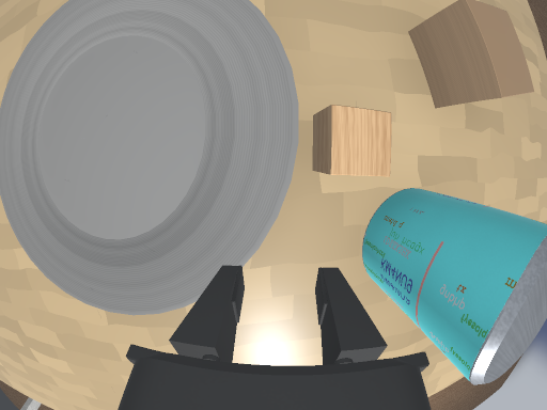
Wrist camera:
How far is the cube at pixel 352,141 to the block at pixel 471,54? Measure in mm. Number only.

98

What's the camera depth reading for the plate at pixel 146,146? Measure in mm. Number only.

120

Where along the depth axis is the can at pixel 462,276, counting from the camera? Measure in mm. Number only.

66

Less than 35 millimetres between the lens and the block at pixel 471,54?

no

